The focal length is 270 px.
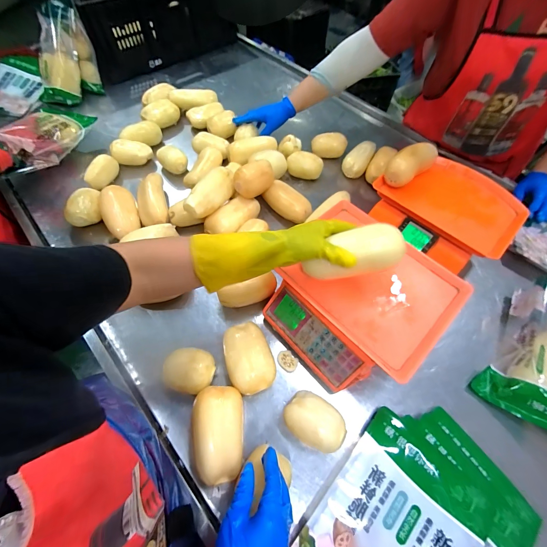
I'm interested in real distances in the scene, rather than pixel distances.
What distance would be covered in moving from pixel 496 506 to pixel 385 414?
183 millimetres

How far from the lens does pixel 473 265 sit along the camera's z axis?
0.633m

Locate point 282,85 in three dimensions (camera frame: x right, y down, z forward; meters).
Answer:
(0.037, -0.732, 1.043)

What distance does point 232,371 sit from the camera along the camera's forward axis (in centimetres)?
46.6

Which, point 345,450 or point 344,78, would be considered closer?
point 345,450

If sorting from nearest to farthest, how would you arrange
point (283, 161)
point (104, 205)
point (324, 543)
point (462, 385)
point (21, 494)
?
point (21, 494)
point (324, 543)
point (462, 385)
point (104, 205)
point (283, 161)

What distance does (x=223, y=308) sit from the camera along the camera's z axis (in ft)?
1.864

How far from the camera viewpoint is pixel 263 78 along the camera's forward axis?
103.2 centimetres

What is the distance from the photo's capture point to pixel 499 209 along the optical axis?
559 millimetres

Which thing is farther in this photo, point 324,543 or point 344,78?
point 344,78

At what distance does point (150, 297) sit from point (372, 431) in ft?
1.355

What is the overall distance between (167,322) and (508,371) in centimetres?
65.1

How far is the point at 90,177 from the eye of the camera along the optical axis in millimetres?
672

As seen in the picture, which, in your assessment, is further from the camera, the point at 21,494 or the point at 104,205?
the point at 104,205

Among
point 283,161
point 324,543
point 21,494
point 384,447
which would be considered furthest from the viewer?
point 283,161

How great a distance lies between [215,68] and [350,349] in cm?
116.5

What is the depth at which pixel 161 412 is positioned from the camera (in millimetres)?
472

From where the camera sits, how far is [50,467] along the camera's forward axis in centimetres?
15.1

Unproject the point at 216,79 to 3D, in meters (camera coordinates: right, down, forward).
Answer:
(-0.217, -0.741, 1.024)

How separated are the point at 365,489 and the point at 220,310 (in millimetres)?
390

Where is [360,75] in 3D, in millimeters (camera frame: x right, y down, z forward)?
(232, -530, 717)

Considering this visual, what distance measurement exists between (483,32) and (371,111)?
40.4 cm

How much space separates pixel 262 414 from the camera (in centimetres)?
47.6
